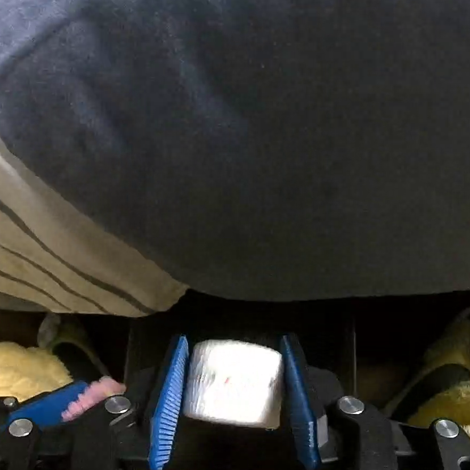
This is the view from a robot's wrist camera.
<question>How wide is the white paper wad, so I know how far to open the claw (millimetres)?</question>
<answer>31 mm wide.</answer>
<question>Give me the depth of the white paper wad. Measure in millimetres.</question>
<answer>The white paper wad sits about 96 mm away.</answer>
